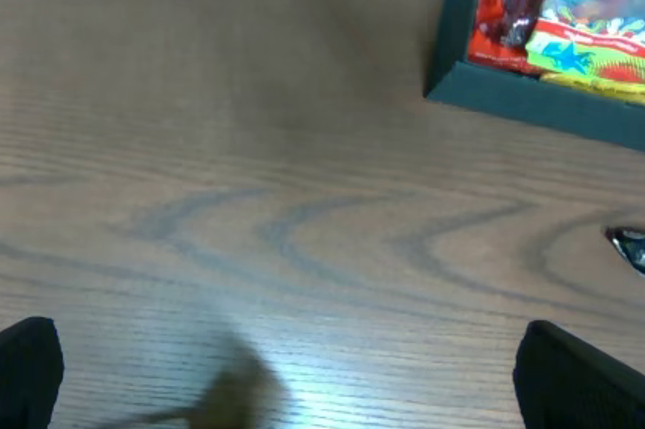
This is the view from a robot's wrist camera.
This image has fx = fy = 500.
Question: What lateral offset separates the box at [483, 88] from the gripper's fingertips? Use centimetres.
Answer: right by 14.5

Question: How far forward, along the gripper's axis, is the box at [483, 88] from the tips of the jaws? Use centimetres. Just the number.
Answer: 28.0

Question: how far is the yellow packet at [628, 92] in front of gripper along the direction its pointing
Use centimetres. Just the number.
Answer: 27.4

Question: Tell me whether the yellow packet at [628, 92] is left or right of the end effector.
Answer: right

